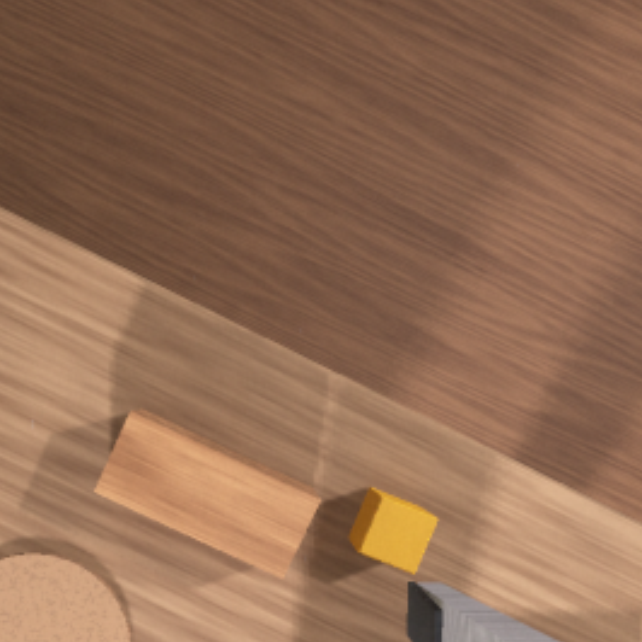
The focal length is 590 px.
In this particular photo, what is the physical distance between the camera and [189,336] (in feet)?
0.934

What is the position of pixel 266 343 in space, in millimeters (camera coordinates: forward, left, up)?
(289, 28, -12)

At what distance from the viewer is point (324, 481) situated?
284mm

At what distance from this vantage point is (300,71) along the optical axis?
0.973m

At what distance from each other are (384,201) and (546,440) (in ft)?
1.455

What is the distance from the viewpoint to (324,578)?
279 millimetres

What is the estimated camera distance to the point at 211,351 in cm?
28.5

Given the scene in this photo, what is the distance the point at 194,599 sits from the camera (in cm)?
26.9

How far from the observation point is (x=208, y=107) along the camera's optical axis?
95.0 cm

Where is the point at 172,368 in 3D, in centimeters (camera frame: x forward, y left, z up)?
(28.2, 7.3, -2.3)

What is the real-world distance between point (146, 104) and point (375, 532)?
0.849 meters

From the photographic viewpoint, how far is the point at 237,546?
24.6cm

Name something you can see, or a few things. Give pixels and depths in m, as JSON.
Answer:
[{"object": "block", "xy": [208, 491], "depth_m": 0.247}]

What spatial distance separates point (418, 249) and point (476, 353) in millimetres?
182
